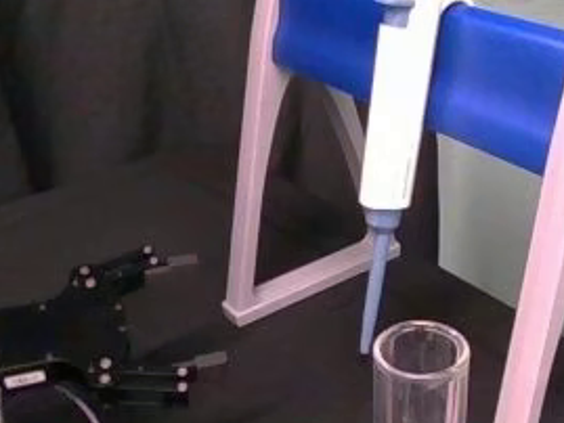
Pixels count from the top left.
Prompt: What's the depth to the white-and-blue pipette located at (x=395, y=122)?
[a] 29.3 centimeters [b] 68.3 centimeters [c] 19.2 centimeters [d] 44.7 centimeters
Response: d

Prompt: Which is farther out, the grey-legged blue bar stand located at (x=504, y=82) or the spot at pixel (x=193, y=13)?
[a] the grey-legged blue bar stand located at (x=504, y=82) [b] the spot at pixel (x=193, y=13)
Response: b

Prompt: Say the depth of the spot at pixel (x=237, y=220).
[a] 230.8 centimeters [b] 34.0 centimeters [c] 64.4 centimeters [d] 121.9 centimeters
Response: c

Prompt: Distance from camera: which is greater, the spot at pixel (x=11, y=151) or the spot at pixel (x=407, y=241)?
[a] the spot at pixel (x=407, y=241) [b] the spot at pixel (x=11, y=151)
Response: a

Prompt: So which is further, the spot at pixel (x=1, y=26) or the spot at pixel (x=386, y=181)?
[a] the spot at pixel (x=386, y=181) [b] the spot at pixel (x=1, y=26)
Response: b

Prompt: Length of the straight line joining the grey-legged blue bar stand located at (x=504, y=82) and the white-and-blue pipette located at (x=395, y=122)?
[a] 26.3 centimeters [b] 3.2 centimeters [c] 13.0 centimeters [d] 6.4 centimeters
Response: d

Prompt: How far does the spot at pixel (x=386, y=181) sit from the spot at pixel (x=122, y=76)?
[a] 53.2 centimeters [b] 231.9 centimeters [c] 111.1 centimeters [d] 484.0 centimeters
Response: a

